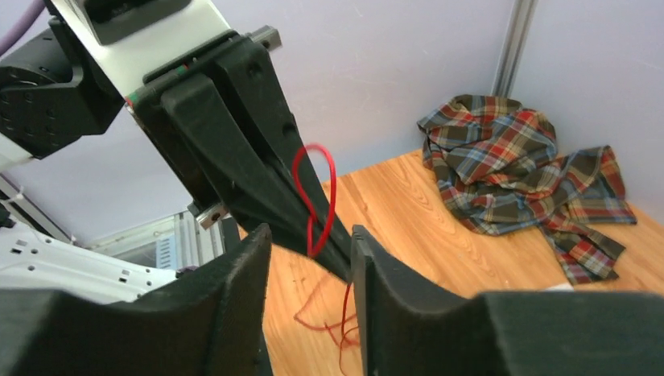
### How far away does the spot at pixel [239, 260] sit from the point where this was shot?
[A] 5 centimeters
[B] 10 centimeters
B

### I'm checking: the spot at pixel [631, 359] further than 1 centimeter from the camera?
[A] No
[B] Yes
B

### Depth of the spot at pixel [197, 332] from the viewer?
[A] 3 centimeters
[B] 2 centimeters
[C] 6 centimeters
C

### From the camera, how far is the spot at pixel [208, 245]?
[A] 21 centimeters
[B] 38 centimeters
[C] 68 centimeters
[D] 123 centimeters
C

